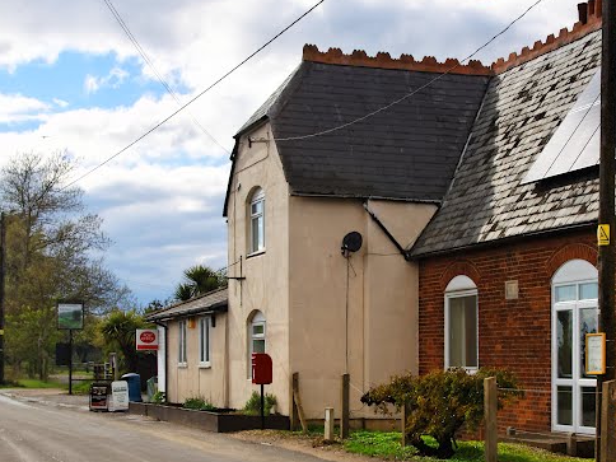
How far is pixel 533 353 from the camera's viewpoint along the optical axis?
18.9m

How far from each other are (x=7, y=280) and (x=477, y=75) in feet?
168

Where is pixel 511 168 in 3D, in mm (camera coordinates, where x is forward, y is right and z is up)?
(21700, 4138, 1270)

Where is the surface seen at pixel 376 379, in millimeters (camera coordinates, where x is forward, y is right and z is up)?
(23908, 1534, -3353)

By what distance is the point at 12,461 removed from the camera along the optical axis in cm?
1742

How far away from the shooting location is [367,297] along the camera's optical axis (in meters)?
24.0

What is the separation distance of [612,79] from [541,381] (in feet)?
22.3

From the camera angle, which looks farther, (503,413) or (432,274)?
(432,274)

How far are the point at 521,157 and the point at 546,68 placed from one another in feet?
10.9

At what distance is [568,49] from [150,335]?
2053 centimetres

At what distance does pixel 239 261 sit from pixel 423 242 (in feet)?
19.8

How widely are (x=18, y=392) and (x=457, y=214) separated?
3626 cm

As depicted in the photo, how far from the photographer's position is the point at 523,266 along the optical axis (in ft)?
63.0

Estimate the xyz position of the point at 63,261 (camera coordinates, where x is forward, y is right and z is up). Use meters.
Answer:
(67.19, -15.15, -1.93)

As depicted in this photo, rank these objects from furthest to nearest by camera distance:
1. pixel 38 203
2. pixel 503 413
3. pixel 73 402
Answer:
pixel 38 203
pixel 73 402
pixel 503 413

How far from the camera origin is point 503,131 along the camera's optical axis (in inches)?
936

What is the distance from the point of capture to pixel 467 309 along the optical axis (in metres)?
21.9

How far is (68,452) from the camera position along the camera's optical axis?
1890cm

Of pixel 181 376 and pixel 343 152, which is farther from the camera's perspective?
pixel 181 376

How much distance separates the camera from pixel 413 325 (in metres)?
24.1

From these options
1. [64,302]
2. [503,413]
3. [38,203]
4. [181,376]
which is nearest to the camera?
[503,413]

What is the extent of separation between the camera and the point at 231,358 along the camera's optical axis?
28450mm
